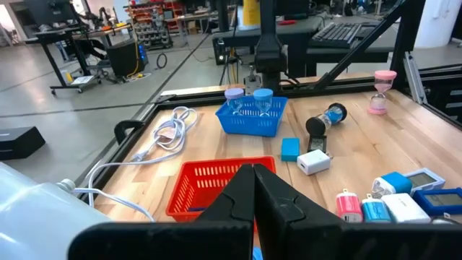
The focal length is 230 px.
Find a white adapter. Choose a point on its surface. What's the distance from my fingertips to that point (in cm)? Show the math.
Where the fingertips would meet: pixel (254, 173), depth ≈ 11.0 cm
White adapter: pixel (313, 162), depth ≈ 41.3 cm
Ahead = object depth - fingertip depth = 41.3 - 11.0 = 30.3 cm
Right of the fingertips ≈ 13.2 cm
Down from the fingertips ≈ 3.4 cm
Distance = √(ahead² + right² + down²) = √(30.3² + 13.2² + 3.4²) = 33.2 cm
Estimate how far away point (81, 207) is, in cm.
25.4
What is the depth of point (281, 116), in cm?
56.1
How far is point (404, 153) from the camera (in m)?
0.437
